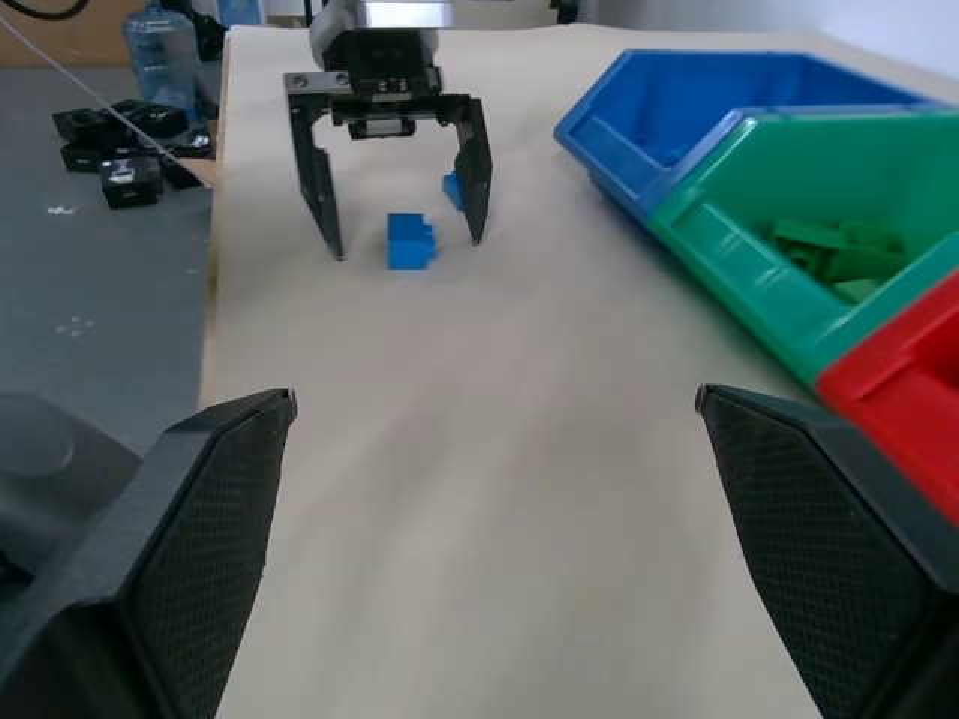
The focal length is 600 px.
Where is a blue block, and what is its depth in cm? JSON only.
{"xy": [411, 243], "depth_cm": 28.5}
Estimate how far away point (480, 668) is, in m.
0.155
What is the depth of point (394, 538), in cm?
18.3
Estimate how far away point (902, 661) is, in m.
0.058
